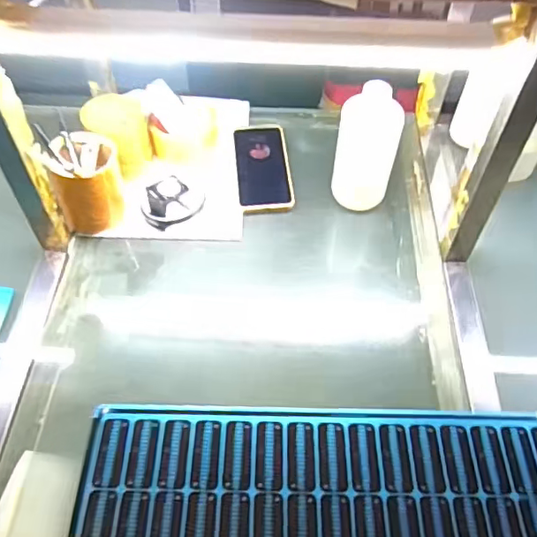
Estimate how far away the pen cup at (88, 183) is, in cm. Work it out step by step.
Endpoints: (68, 134), (108, 229)
Actual span ≈ 12.8 cm
Span in the image = √((108 - 68)² + (229 - 134)²) = 103 px
Focal length ≈ 530 px
Distance = focal length × actual span / span in the image = 530 × 12.8 / 103 = 65.9 cm
